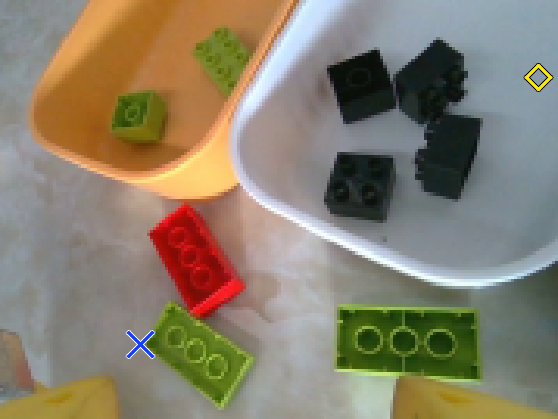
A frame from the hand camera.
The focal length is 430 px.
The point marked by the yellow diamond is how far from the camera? 25.0 centimeters
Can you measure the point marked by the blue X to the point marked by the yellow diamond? 28.0 centimeters
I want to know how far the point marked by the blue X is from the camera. 26.5 centimeters
